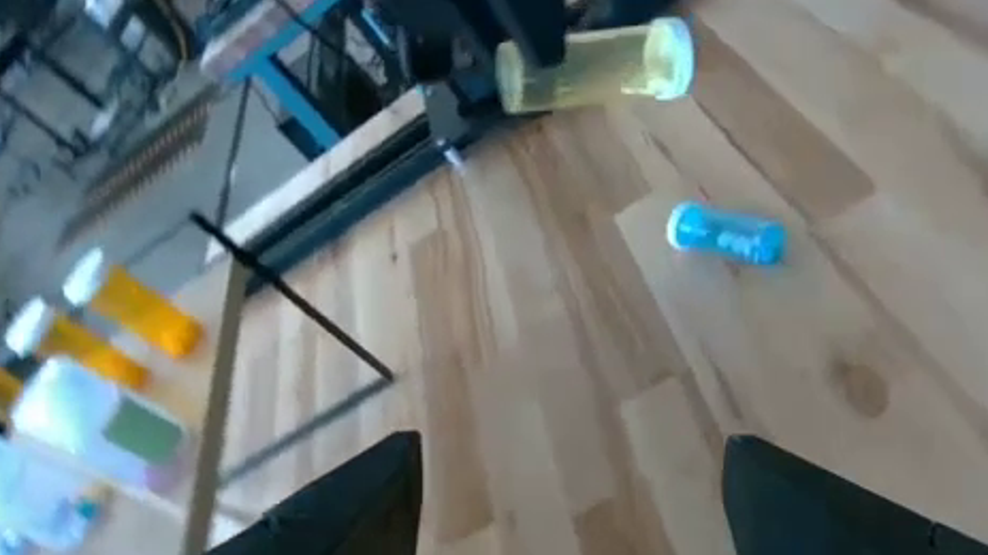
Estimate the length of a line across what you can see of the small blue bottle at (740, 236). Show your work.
Real span ≈ 6.6 cm
Edges: (668, 221), (783, 245)
Span in the image = √((783 - 668)² + (245 - 221)²) = 117 px
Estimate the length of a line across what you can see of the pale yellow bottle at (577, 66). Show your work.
Real span ≈ 6.2 cm
Edges: (495, 74), (691, 56)
Span in the image = √((691 - 495)² + (74 - 56)²) = 197 px
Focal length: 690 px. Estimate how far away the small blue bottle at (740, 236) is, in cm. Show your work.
Depth = focal length · real span / span in the image = 690 · 6.6 / 117 = 38.9 cm
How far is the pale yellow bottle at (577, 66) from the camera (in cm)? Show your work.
Depth = focal length · real span / span in the image = 690 · 6.2 / 197 = 21.7 cm
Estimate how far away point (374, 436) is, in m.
0.48
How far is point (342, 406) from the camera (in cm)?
52.0
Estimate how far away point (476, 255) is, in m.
0.54
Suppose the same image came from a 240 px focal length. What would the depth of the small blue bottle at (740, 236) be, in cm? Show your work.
Depth = focal length · real span / span in the image = 240 · 6.6 / 117 = 13.5 cm
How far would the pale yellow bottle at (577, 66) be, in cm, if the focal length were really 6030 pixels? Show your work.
Depth = focal length · real span / span in the image = 6030 · 6.2 / 197 = 189.8 cm
